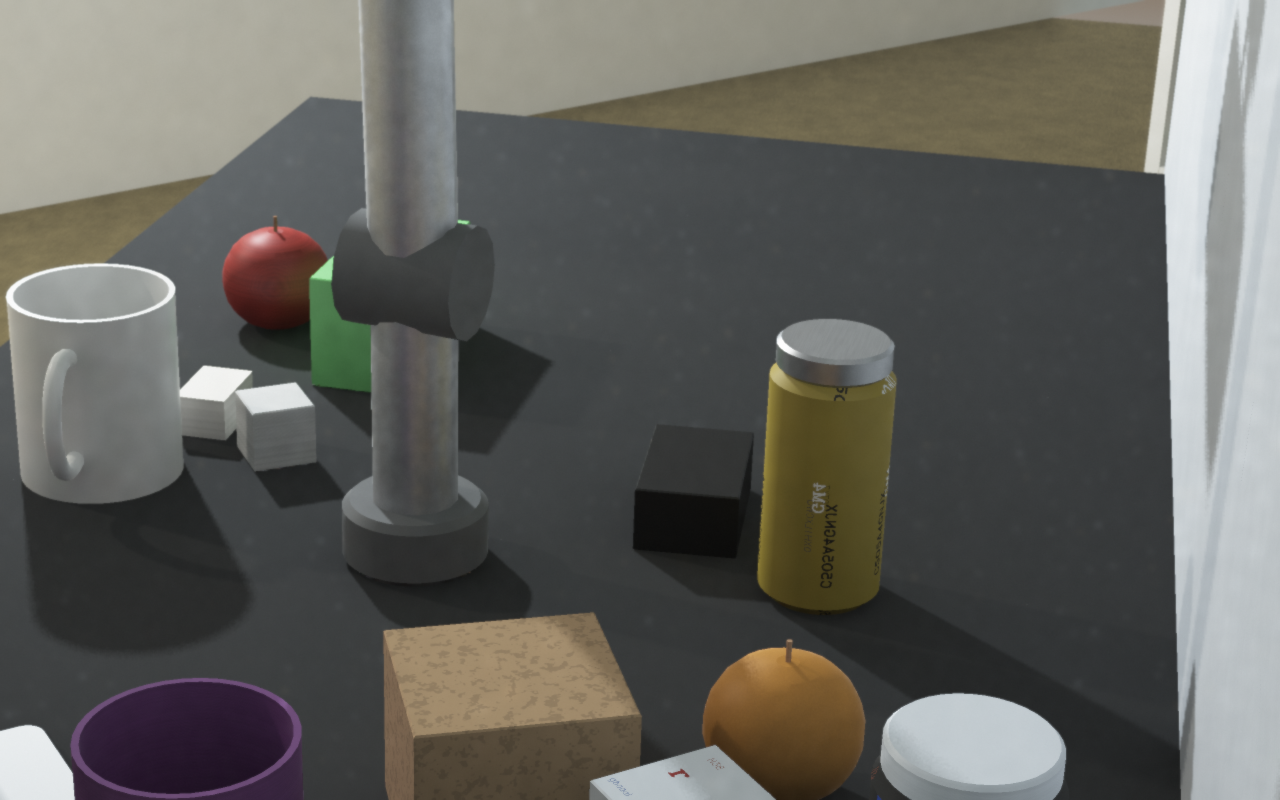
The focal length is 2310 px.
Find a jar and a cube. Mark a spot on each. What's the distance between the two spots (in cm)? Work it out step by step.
Jar: at (826, 466), depth: about 114.0 cm
Cube: at (275, 427), depth: about 130.6 cm
Gap across the image: about 29.9 cm
Depth gap = 130.6 - 114.0 = 16.6 cm
Straight-line distance = sqrt(gap across the image^2 + depth gap^2) = sqrt(29.9^2 + 16.6^2) = 34.2 cm
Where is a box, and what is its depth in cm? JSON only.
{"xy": [505, 710], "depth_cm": 93.1}
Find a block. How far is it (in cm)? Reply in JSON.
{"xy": [212, 402], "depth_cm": 134.3}
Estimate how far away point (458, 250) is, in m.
1.13
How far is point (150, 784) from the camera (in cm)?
94.8
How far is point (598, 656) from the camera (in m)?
0.97
